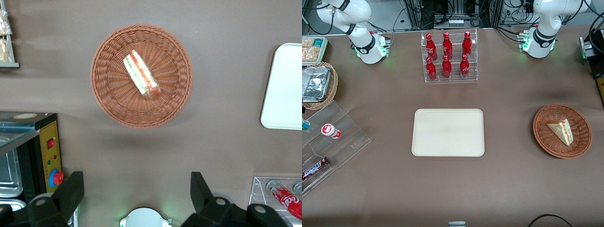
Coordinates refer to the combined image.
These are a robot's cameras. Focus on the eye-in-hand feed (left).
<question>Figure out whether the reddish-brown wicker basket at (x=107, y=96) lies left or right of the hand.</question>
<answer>Left.</answer>
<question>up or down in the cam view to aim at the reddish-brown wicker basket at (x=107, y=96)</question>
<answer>Up.</answer>
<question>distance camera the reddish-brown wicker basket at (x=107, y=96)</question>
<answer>Roughly 0.568 m.</answer>
